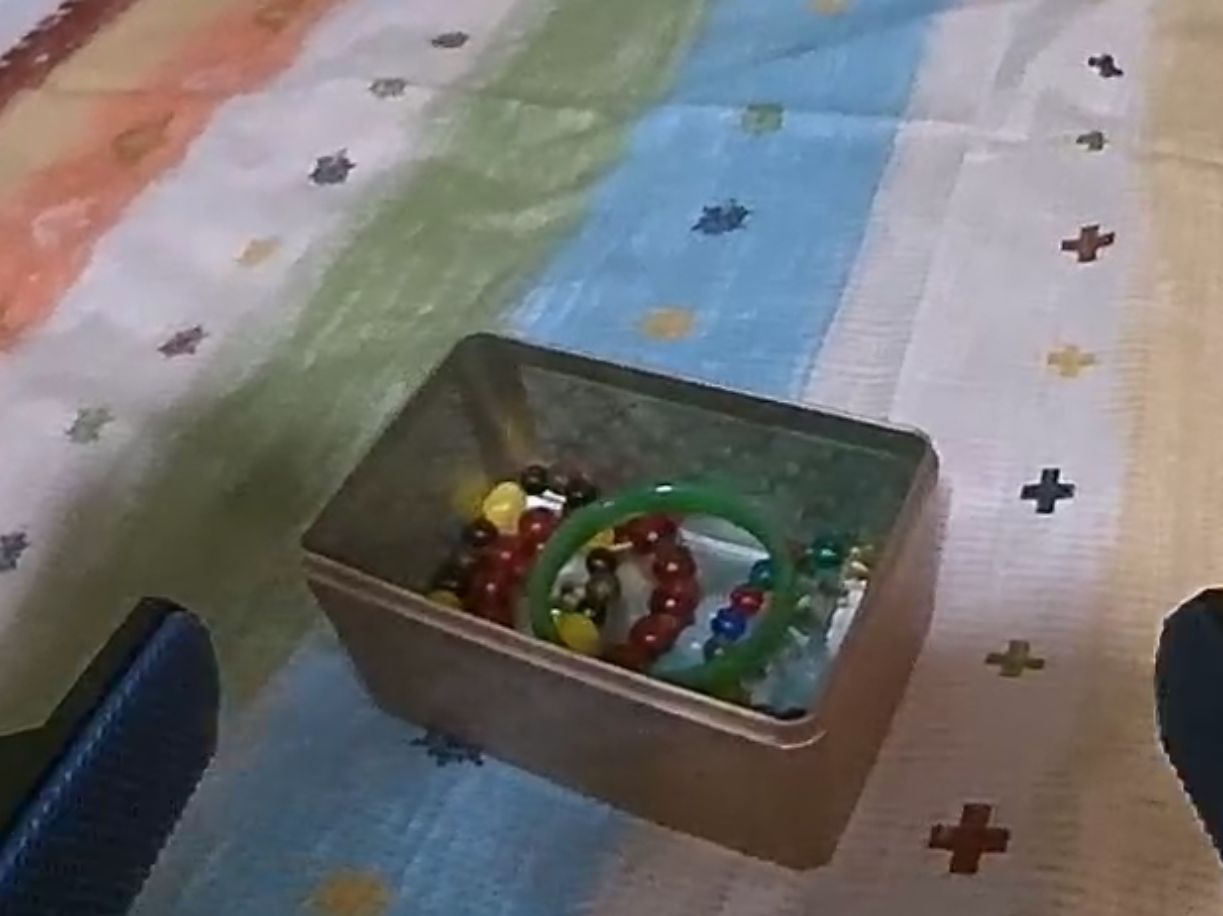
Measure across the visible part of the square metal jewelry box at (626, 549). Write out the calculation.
Real span ~ 11.0 cm
Endpoints: (551, 777), (682, 382)
Apparent span = sqrt((682 - 551)**2 + (777 - 382)**2) = 416 px
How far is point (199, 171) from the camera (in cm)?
55.1
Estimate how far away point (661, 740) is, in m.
0.259
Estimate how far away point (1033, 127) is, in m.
0.484
